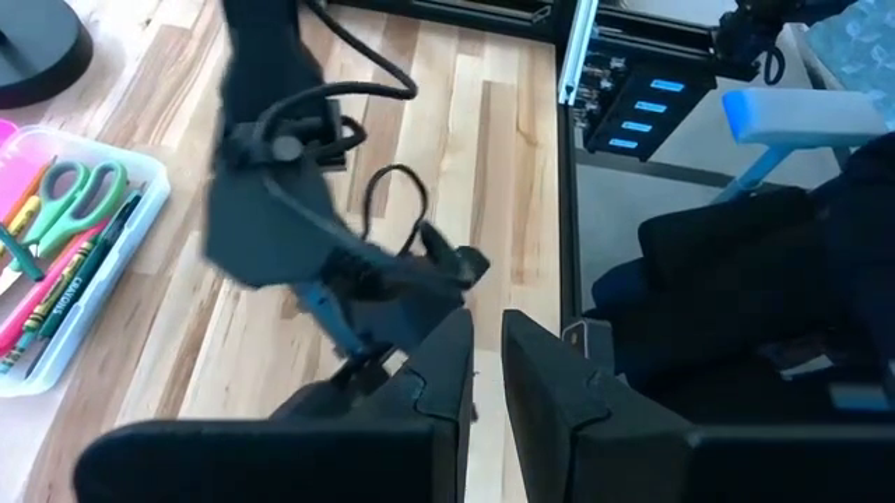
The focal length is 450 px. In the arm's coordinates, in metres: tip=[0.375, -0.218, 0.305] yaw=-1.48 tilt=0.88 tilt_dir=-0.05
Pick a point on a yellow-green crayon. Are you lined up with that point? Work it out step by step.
Yellow-green crayon: pixel (38, 315)
Where the gripper would land if lowered straight down: (399, 460)
Error right in the picture ≈ -0.298 m
Error up in the picture ≈ 0.098 m
Picture right, in the arm's axes = (cos(yaw), sin(yaw)) = (cos(-1.48), sin(-1.48)) = (0.091, -0.996)
Picture up, in the arm's axes = (-sin(yaw), cos(yaw)) = (0.996, 0.091)
Move = error right × picture right + error up × picture up = -0.298 × (0.091, -0.996) + 0.098 × (0.996, 0.091) = (0.070, 0.306) m
Target = tip + move = (0.375, -0.218) + (0.070, 0.306) = (0.445, 0.088) m
Length of the move = √(0.070² + 0.306²) = 0.314 m
Lined up (within 0.02 m)? 0.314 ≥ 0.02, so no
